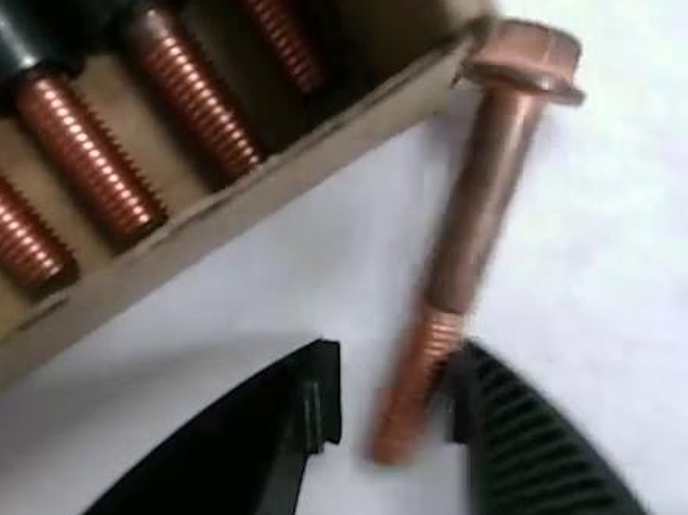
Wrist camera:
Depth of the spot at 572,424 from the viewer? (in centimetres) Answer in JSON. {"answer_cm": 10.4}
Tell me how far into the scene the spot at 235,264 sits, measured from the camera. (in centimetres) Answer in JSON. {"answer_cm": 12.1}
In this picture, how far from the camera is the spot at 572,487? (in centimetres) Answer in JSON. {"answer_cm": 9.2}
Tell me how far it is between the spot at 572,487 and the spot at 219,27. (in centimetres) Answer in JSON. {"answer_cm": 8.8}
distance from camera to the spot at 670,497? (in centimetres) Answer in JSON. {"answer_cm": 12.0}
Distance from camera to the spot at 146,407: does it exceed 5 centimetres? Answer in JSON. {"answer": true}
